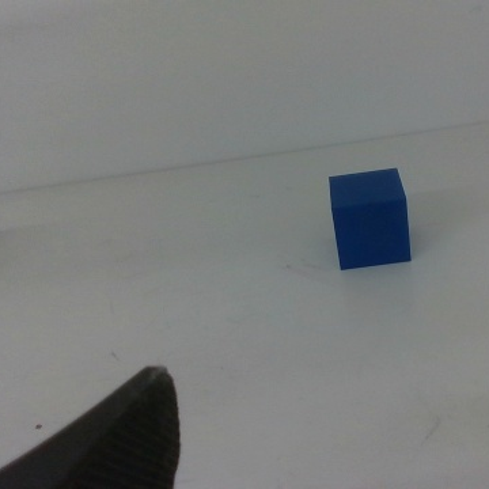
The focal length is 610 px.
Prompt: Compute the lateral displacement of the blue cube from the center of the fingertips. I need it in mm. A rough figure will do. Answer in JSON. Positive means right.
Response: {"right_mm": 18}

Prompt: Measured only along the gripper's pointing direction, how far away from the fingertips is the blue cube, in mm? A rough figure will do. Answer in JSON.
Response: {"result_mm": 292}

